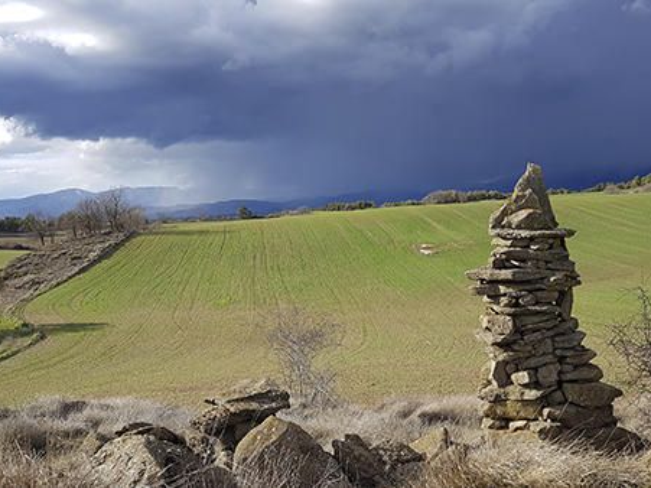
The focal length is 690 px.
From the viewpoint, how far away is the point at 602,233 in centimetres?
7229

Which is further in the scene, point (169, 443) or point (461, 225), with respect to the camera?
point (461, 225)

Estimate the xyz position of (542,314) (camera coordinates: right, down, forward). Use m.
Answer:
(2.63, 0.85, 8.42)

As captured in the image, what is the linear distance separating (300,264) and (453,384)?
1668 inches

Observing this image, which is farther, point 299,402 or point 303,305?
point 303,305

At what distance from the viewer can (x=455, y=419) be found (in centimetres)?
1403

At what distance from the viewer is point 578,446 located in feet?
24.1

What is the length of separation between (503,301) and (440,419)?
250 inches

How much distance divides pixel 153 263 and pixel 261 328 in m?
31.4

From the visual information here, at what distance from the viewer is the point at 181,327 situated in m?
47.7

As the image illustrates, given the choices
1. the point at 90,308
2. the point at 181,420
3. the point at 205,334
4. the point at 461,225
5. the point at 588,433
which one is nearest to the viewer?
the point at 588,433

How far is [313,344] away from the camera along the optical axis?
2622cm

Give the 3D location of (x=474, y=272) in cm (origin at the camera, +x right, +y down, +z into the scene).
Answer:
(192, 36, 892)

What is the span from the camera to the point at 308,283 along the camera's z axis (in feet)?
198

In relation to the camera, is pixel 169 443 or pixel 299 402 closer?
pixel 169 443

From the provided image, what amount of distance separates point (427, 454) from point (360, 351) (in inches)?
1166

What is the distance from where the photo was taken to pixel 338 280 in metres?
60.6

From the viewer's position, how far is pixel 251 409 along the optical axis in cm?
800

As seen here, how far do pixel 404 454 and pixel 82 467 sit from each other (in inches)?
124

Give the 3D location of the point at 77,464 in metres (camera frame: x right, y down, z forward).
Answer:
(-2.10, 1.86, 5.77)

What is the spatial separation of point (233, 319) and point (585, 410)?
1651 inches

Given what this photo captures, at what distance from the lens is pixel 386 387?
26454 mm

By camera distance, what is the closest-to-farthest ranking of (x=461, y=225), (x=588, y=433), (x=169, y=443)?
(x=169, y=443) < (x=588, y=433) < (x=461, y=225)
